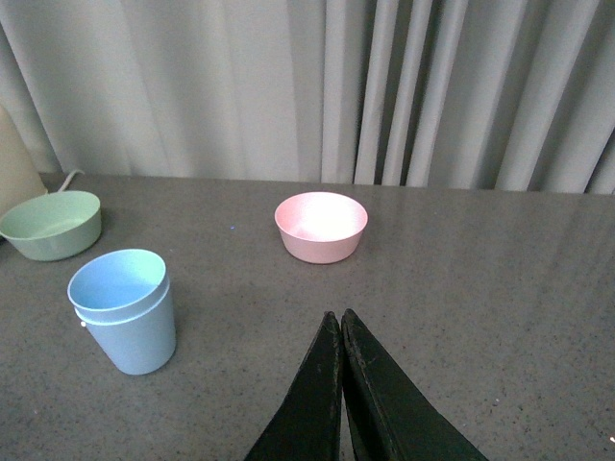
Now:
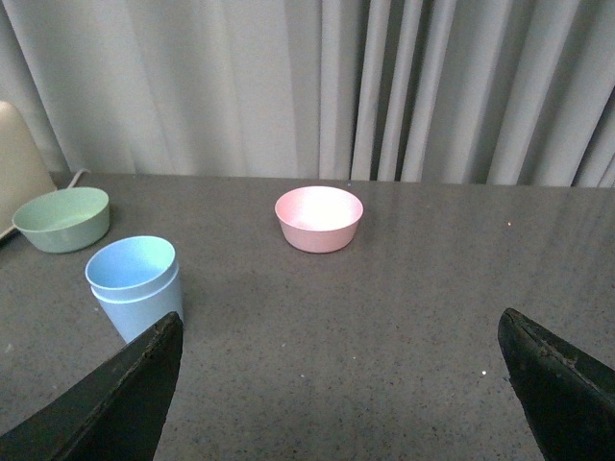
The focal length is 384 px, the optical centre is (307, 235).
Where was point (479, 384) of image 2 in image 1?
[493, 413]
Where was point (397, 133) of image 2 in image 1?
[403, 136]
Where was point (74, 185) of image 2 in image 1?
[65, 188]
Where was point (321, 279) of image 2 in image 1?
[323, 293]
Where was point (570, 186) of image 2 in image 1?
[583, 193]
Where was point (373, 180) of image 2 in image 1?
[377, 184]
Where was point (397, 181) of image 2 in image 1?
[402, 185]
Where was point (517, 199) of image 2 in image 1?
[528, 206]
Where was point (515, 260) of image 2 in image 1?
[527, 273]
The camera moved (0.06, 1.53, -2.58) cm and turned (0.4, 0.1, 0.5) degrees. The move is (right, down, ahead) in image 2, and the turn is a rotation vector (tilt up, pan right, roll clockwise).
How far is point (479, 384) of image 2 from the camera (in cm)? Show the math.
Same point in image 1: (493, 413)
Lens distortion: small
Corrected for the turn = (493, 413) rotated by (-0.4, -0.1, -0.5) degrees = (494, 414)
Shift in y = 414 - 384 = 30 px
Pixels from centre = 414 - 235 = 179 px
Depth = (focal length · move down - pixels from centre · move ahead) / shift = (384 · 1.53 - 179 · (-2.58)) / 30 = (587.52 - (-461.82)) / 30 = 1049.34 / 30 = 35.0 cm
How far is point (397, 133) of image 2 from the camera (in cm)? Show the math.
Same point in image 1: (403, 136)
Lens distortion: small
Corrected for the turn = (403, 136) rotated by (-0.4, -0.1, -0.5) degrees = (401, 138)
Shift in y = 138 - 133 = 5 px, too small to triangulate
Estimated depth ≈ 63.4 cm
